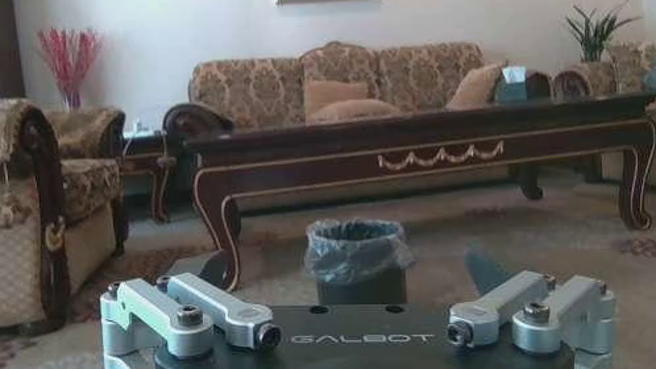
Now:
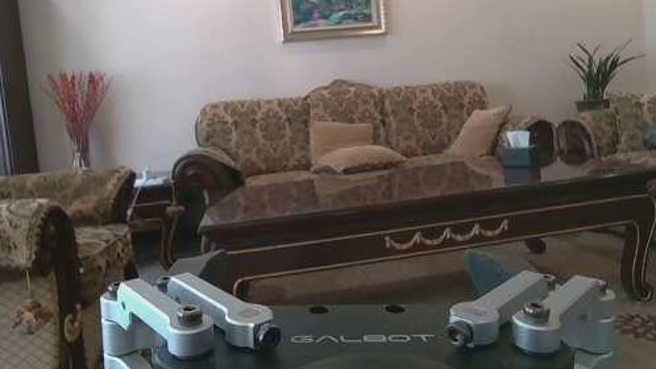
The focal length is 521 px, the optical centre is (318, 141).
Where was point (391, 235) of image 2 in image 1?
[384, 154]
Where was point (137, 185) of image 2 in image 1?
[128, 135]
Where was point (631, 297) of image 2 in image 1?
[630, 227]
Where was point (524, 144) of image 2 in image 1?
[520, 79]
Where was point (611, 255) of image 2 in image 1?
[609, 199]
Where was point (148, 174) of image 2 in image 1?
[139, 126]
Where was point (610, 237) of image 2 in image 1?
[607, 186]
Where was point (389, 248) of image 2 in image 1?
[382, 167]
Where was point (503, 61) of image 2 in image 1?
[500, 25]
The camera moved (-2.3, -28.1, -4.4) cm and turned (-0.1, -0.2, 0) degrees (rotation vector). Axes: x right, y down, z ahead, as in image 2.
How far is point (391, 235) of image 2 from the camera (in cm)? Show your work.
Match in image 1: (384, 154)
Lens distortion: small
With the camera's turn undone = (384, 154) rotated by (0.1, 0.2, 0) degrees = (386, 153)
Disparity in y = 153 - 235 = -82 px
Pixels from centre = 153 - 141 = 12 px
Depth = (focal length × move down - pixels from centre × move ahead) / disparity = (521 × (-28.1) - 12 × (-4.4)) / (-82) = (-14640.1 - (-52.8)) / (-82) = -14587.3 / (-82) = 177.9 cm
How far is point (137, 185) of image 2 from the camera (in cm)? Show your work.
Match in image 1: (128, 135)
Lens distortion: small
With the camera's turn undone = (128, 135) rotated by (0.1, 0.2, 0) degrees = (130, 134)
Disparity in y = 134 - 185 = -51 px
Pixels from centre = 134 - 141 = -7 px
Depth = (focal length × move down - pixels from centre × move ahead) / disparity = (521 × (-28.1) - (-7) × (-4.4)) / (-51) = (-14640.1 - 30.8) / (-51) = -14670.9 / (-51) = 287.7 cm
